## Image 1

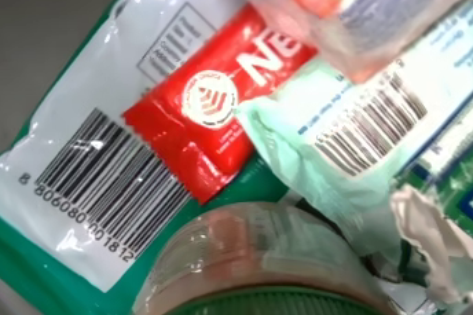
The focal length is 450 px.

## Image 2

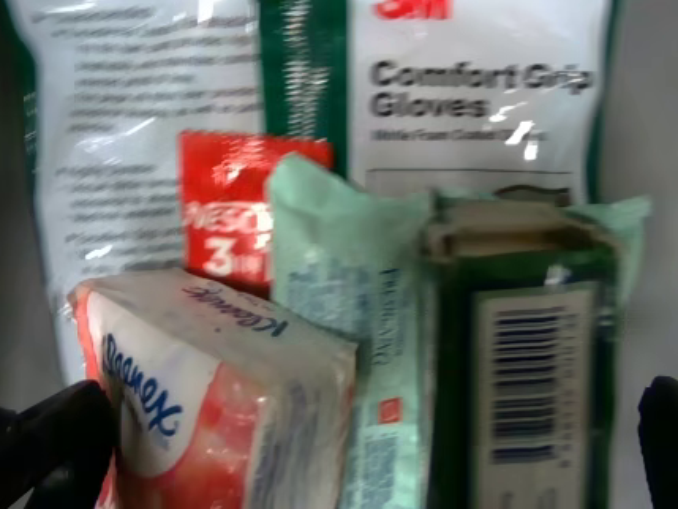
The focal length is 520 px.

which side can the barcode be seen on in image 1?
left
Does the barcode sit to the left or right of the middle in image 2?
right
